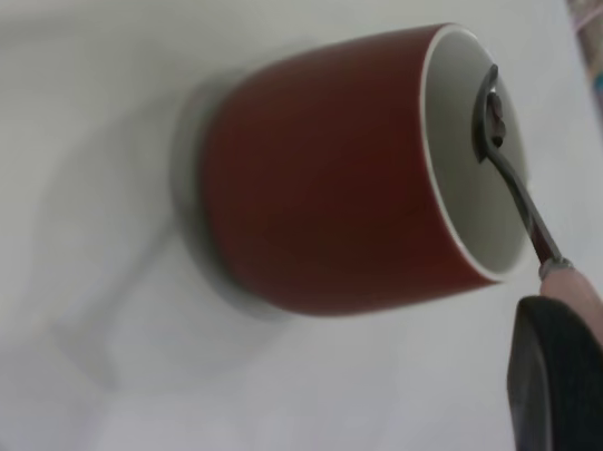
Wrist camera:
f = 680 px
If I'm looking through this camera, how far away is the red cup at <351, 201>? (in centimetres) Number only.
18.9
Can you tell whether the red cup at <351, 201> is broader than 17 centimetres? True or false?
False.
